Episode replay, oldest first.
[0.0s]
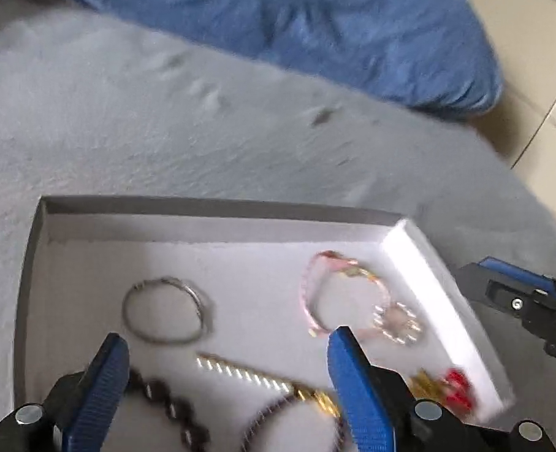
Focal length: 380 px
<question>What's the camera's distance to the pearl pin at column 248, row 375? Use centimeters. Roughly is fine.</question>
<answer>20 cm</answer>
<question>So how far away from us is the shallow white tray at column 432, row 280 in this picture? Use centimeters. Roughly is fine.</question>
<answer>30 cm</answer>
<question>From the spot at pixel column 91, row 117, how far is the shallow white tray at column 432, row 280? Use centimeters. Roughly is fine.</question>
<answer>35 cm</answer>
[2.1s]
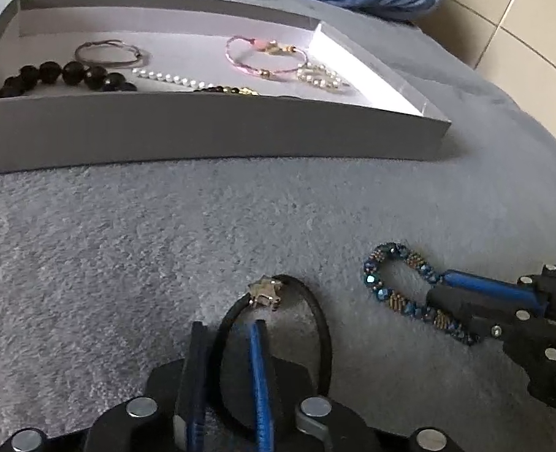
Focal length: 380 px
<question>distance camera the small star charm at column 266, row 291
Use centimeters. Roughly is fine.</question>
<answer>13 cm</answer>
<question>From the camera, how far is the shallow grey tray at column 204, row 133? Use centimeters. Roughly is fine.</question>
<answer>16 cm</answer>
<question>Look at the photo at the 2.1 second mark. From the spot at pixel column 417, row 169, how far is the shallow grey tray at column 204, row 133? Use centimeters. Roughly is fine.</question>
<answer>16 cm</answer>
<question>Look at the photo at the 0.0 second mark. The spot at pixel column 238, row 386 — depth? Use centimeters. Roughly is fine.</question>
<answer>19 cm</answer>
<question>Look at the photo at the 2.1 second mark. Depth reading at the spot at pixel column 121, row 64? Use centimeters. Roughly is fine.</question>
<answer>22 cm</answer>
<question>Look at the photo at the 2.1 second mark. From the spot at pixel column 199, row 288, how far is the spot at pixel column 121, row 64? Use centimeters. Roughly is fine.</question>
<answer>18 cm</answer>
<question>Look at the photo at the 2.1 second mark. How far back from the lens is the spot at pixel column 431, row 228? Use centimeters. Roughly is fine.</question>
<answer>21 cm</answer>
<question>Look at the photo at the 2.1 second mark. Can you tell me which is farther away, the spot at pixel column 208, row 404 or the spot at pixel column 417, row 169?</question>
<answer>the spot at pixel column 417, row 169</answer>
